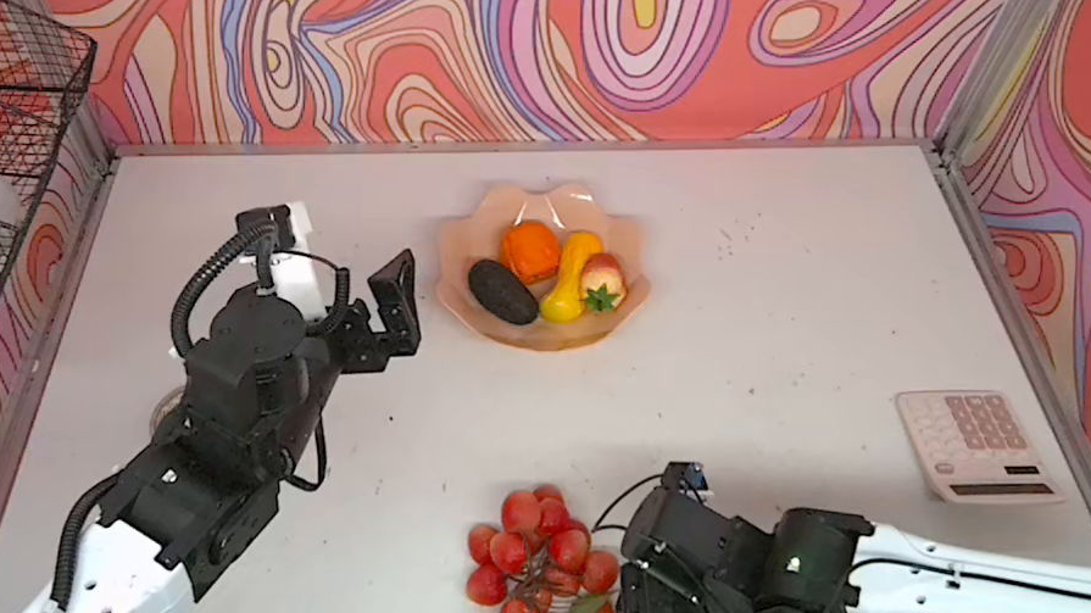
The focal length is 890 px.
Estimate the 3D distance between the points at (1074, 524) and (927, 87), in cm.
59.1
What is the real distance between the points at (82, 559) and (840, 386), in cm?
80.4
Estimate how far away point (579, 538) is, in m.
0.826
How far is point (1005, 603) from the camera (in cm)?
49.6
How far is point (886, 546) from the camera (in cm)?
55.7
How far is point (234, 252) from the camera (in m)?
0.497
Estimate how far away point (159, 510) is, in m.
0.523
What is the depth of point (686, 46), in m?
1.169
